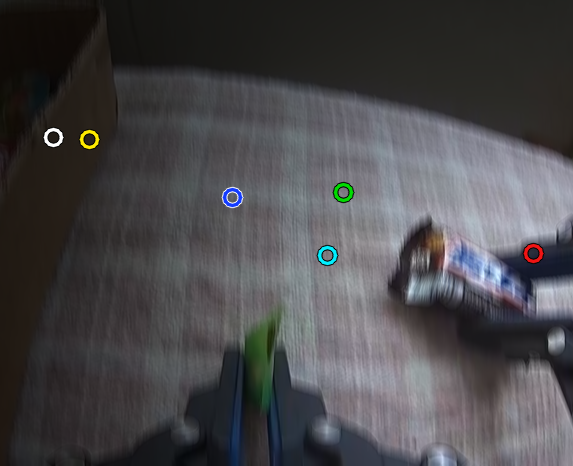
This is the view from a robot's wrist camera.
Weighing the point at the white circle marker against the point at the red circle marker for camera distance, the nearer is the point at the white circle marker.
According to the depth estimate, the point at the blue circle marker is 159 mm from the camera.
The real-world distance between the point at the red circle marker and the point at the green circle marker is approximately 93 mm.
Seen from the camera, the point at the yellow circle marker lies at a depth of 133 mm.
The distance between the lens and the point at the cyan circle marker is 154 mm.
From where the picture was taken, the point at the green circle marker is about 173 mm away.
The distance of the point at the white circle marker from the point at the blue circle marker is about 81 mm.
